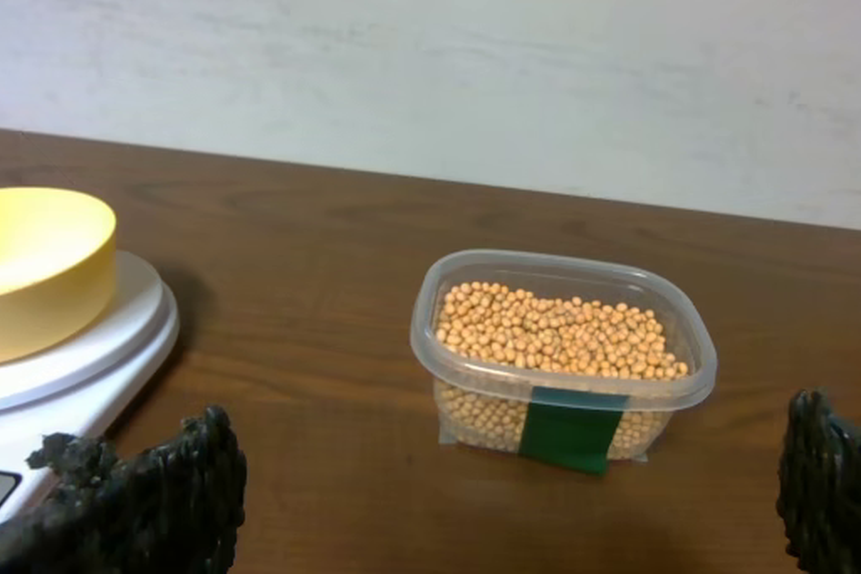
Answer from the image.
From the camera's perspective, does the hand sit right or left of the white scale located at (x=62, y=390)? Right.
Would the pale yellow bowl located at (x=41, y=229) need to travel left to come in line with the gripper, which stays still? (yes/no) No.
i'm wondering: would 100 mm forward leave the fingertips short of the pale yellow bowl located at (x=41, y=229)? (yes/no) Yes.
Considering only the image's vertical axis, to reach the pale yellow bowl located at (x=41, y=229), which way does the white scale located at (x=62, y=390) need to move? Up.
